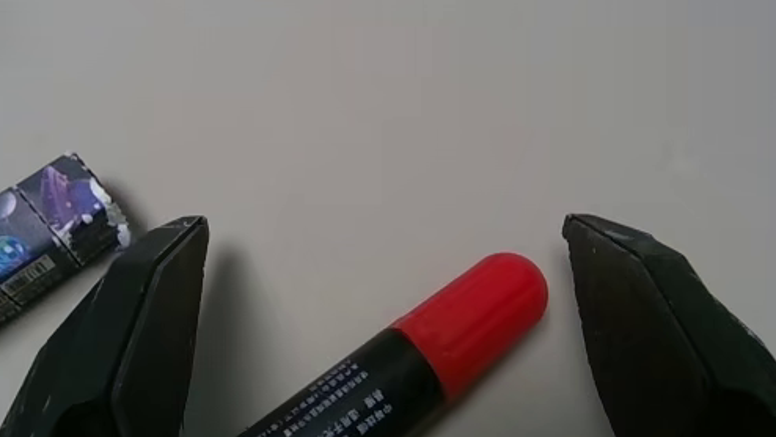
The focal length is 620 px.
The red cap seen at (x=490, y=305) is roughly 16 millimeters across.
